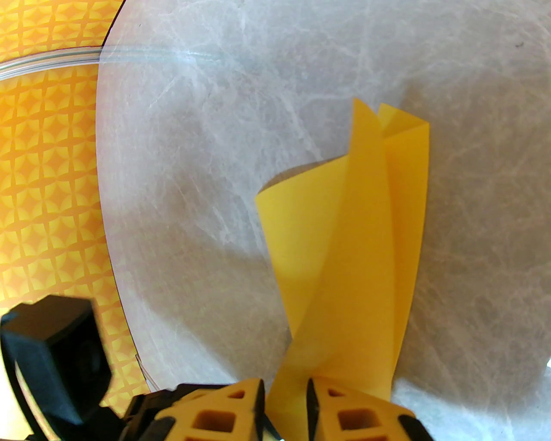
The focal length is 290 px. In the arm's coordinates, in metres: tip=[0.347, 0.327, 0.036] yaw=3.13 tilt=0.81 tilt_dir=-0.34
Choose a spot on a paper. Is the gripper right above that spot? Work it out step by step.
Paper: pixel (335, 204)
Spot straight below the gripper: (288, 378)
Error right in the picture ~ -0.004 m
Error up in the picture ~ 0.056 m
Picture right, in the arm's axes = (cos(yaw), sin(yaw)) = (cos(3.13), sin(3.13)) = (-1.000, 0.012)
Picture up, in the arm's axes = (-sin(yaw), cos(yaw)) = (-0.012, -1.000)
Move = error right * picture right + error up * picture up = -0.004 * (-1.000, 0.012) + 0.056 * (-0.012, -1.000) = (0.003, -0.056) m
Target = tip + move = (0.347, 0.327) + (0.003, -0.056) = (0.350, 0.271) m
Length of the move = sqrt(0.003**2 + (-0.056)**2) = 0.056 m
Lined up (within 0.02 m)? 0.056 >= 0.02, so no
